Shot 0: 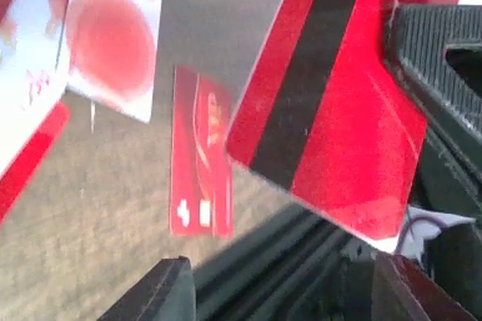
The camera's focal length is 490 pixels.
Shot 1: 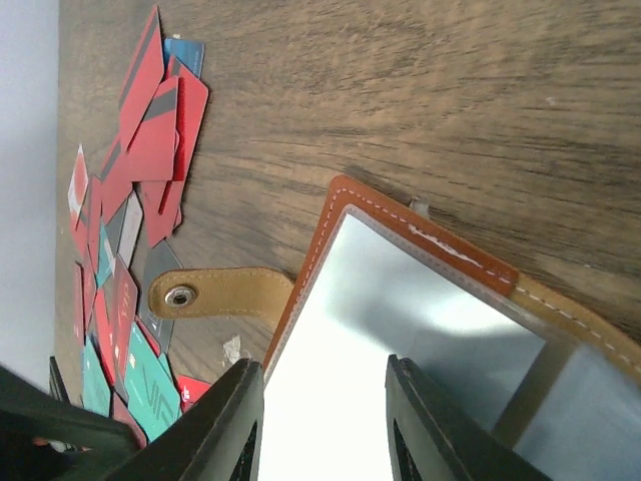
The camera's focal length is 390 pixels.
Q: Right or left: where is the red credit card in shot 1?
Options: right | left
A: left
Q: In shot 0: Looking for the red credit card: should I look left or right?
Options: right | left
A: right
